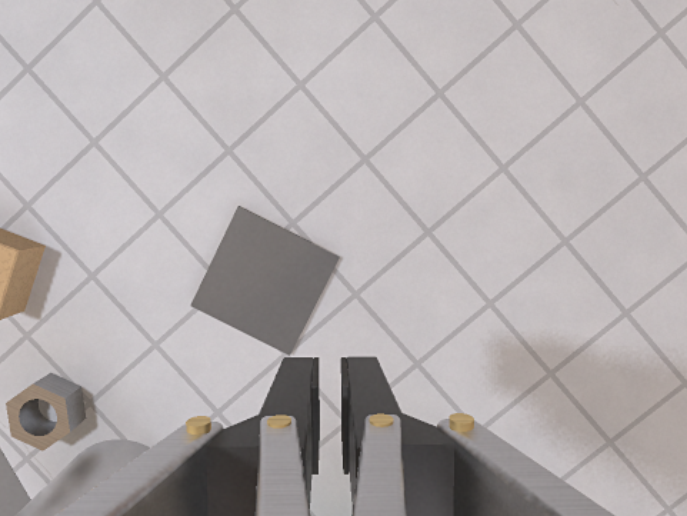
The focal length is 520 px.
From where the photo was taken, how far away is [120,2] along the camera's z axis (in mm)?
262

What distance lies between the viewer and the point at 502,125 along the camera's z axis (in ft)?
0.877

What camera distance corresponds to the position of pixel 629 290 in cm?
27.8

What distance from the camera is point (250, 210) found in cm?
27.5

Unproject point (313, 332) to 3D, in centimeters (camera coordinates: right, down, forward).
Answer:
(-1.6, 4.0, 28.4)

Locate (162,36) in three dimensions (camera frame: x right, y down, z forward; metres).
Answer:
(-0.093, -0.114, 0.264)

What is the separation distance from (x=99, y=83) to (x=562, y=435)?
12.21 inches

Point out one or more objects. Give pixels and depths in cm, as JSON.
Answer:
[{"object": "nut", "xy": [33, 419], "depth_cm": 28.5}, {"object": "tile", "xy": [264, 280], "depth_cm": 27.7}]

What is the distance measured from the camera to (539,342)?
0.926 ft

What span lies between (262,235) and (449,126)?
112 millimetres

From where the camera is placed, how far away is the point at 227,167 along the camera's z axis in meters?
0.273

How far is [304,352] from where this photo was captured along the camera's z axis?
11.23 inches

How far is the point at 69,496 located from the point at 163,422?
0.198 ft

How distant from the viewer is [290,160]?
0.891ft
